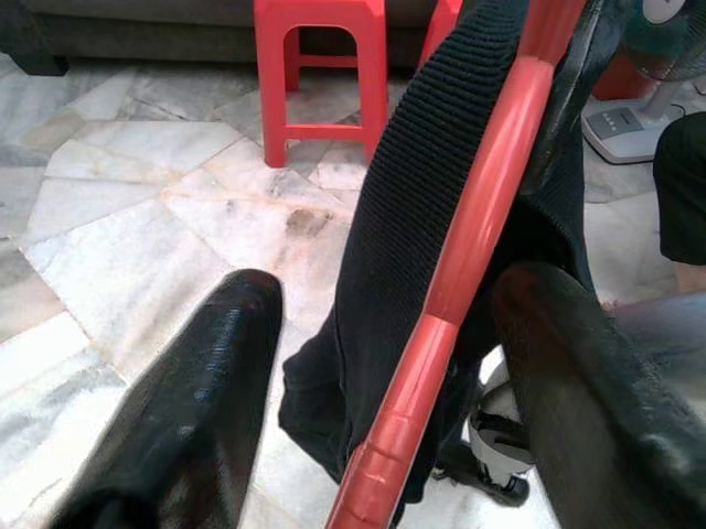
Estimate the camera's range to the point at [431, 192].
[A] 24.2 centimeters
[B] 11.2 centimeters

[B]

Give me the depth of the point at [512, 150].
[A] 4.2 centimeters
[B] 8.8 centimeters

[B]

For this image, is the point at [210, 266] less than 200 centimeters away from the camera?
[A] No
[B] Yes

[B]

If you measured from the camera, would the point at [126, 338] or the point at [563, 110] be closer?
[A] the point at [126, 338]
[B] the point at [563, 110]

[B]

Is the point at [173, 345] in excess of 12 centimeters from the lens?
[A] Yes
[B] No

[B]

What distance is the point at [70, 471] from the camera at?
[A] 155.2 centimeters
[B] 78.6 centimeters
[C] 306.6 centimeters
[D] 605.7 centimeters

[B]

